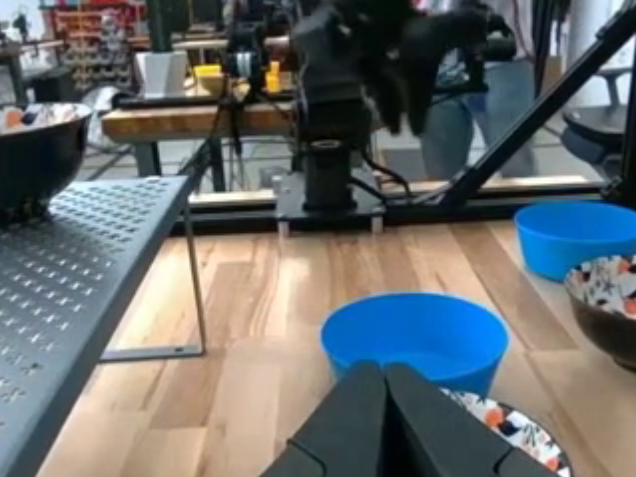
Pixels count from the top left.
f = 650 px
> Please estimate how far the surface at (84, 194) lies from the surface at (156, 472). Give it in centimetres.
18.8 cm
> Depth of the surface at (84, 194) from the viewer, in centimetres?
43.5 cm
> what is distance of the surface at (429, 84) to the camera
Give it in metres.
0.568 m
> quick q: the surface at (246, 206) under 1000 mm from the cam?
yes
